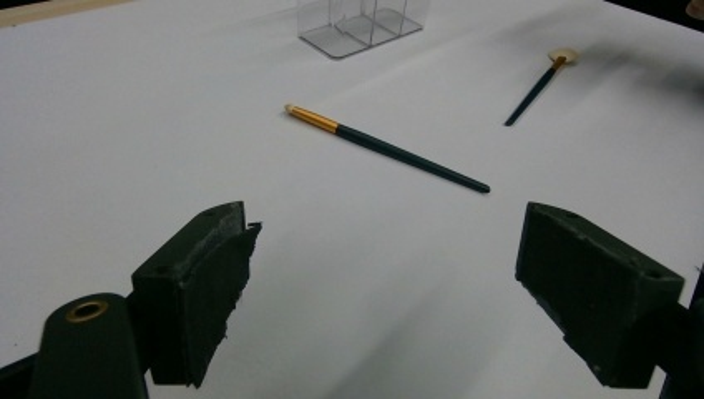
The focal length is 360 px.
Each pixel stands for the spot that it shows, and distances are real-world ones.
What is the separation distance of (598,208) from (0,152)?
378 millimetres

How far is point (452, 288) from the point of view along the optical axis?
0.189 meters

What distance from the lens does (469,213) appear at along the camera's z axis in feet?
0.733

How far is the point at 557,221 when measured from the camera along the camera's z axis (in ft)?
0.277

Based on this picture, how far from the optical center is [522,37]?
390mm

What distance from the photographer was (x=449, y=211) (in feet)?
0.730

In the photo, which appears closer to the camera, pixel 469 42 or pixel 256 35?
pixel 256 35

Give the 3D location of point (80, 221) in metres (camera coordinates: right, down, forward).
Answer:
(-0.146, 0.012, 0.192)

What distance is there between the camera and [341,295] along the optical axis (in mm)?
180

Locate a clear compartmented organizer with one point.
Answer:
(361,20)

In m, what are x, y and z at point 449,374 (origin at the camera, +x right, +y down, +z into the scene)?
(0.043, 0.078, 0.160)

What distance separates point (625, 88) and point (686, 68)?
105mm

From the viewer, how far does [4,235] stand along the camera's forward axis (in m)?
0.182

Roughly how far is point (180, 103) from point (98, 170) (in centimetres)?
7.6

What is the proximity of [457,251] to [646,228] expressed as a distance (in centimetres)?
13.3

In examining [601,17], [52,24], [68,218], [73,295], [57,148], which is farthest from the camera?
[601,17]

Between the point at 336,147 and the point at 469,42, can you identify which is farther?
the point at 469,42

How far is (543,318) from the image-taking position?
183 millimetres
